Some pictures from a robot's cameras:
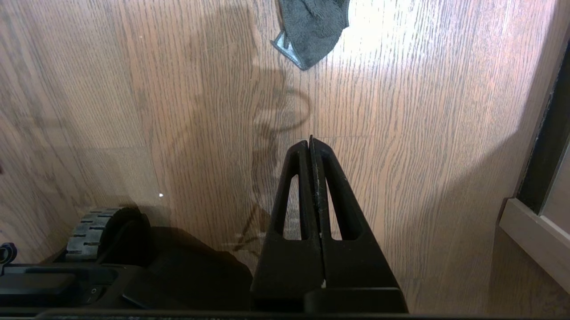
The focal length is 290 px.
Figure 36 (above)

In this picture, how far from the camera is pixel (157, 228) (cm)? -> The depth is 54.8 centimeters.
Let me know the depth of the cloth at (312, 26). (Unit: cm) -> Maybe 35.9 centimeters.
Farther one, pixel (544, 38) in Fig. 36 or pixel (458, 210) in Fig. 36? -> Pixel (458, 210) in Fig. 36 sits farther back.
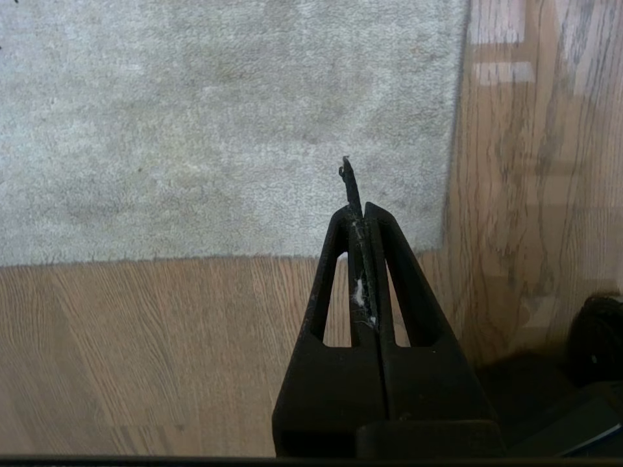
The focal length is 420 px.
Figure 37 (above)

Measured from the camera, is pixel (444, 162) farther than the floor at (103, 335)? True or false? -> false
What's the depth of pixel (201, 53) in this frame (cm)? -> 41.3 centimeters or so.
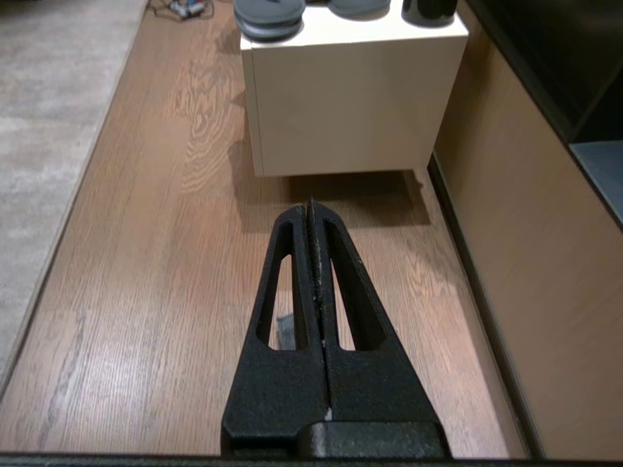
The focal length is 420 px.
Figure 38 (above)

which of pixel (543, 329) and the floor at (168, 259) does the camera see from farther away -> The floor at (168, 259) is the farther one.
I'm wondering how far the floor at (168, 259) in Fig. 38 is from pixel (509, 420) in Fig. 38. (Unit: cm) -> ~71.4 centimeters
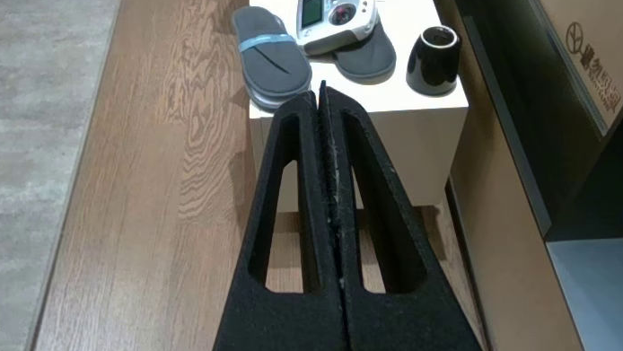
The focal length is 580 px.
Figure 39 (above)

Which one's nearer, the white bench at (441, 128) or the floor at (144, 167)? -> The white bench is closer to the camera.
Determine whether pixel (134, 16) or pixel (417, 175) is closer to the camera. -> Pixel (417, 175), it seems.
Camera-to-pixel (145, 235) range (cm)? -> Approximately 130.4 centimeters.
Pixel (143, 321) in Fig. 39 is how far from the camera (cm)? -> It's roughly 118.4 centimeters from the lens.
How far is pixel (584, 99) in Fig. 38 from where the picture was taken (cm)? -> 58.7 centimeters.
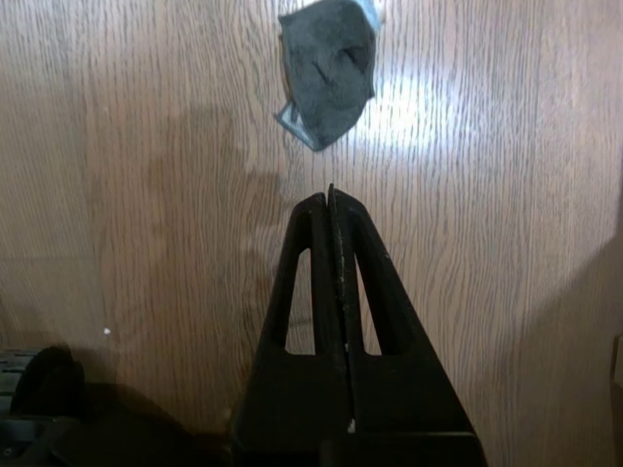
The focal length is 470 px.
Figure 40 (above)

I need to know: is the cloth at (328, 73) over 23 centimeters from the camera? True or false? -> true
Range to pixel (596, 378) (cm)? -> I'd estimate 58.7 centimeters.
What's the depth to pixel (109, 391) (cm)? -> 58.0 centimeters or so.
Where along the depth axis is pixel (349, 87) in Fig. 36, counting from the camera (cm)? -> The camera is 43.4 centimeters from pixel (349, 87) in Fig. 36.
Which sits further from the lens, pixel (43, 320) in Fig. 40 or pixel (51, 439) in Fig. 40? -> Looks like pixel (43, 320) in Fig. 40.
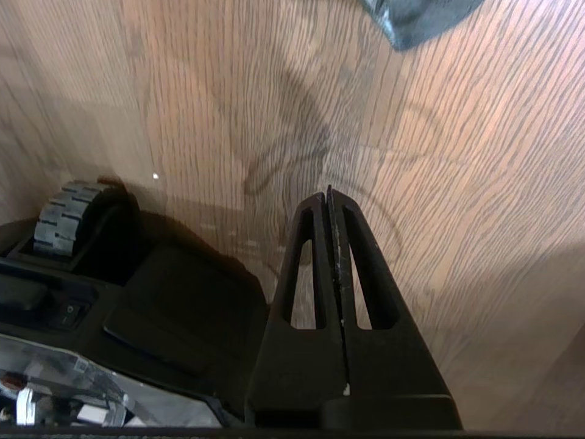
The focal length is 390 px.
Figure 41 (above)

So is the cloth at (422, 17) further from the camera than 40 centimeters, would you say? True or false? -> false
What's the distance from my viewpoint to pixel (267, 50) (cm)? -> Maybe 37.5 centimeters.
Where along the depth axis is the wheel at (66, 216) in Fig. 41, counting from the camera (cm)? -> The camera is 45.5 centimeters from the wheel at (66, 216) in Fig. 41.
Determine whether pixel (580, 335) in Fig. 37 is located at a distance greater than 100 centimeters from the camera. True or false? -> false
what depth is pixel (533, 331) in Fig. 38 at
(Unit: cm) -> 67.6 centimeters, roughly.
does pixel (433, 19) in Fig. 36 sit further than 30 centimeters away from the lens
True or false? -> true
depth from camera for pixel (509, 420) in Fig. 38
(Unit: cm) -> It's about 72.5 centimeters away.
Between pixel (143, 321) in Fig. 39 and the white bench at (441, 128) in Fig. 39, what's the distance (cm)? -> Somewhere around 70.2 centimeters.
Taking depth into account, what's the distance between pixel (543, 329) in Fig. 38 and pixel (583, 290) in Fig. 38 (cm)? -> About 10.9 centimeters apart.
